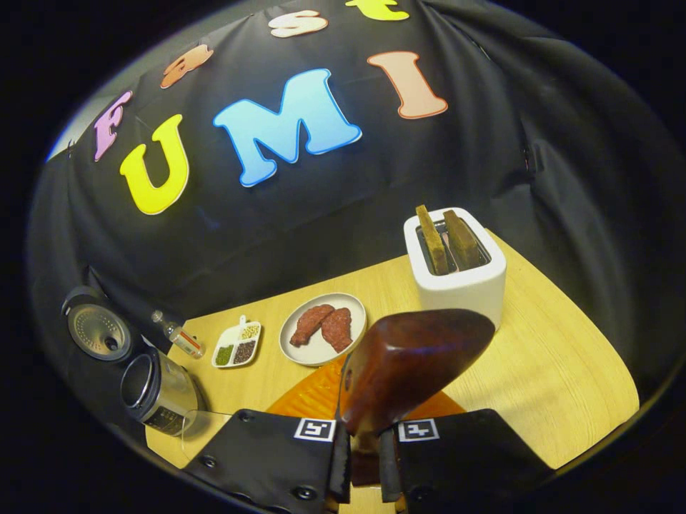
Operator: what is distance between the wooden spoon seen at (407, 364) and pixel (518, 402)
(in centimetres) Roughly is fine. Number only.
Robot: 32
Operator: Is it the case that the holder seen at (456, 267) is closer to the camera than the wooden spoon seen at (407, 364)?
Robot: nope
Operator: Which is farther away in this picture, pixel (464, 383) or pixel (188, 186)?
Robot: pixel (188, 186)
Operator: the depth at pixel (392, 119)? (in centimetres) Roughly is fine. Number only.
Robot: 53
